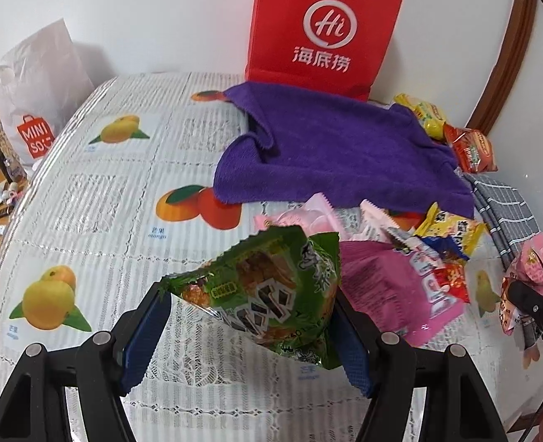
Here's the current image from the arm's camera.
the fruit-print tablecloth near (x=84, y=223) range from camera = 198 millimetres.
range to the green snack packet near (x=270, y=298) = 80 millimetres.
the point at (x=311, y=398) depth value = 153 millimetres.
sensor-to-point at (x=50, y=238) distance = 179 millimetres.
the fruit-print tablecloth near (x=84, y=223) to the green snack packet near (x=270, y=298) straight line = 216 millimetres.
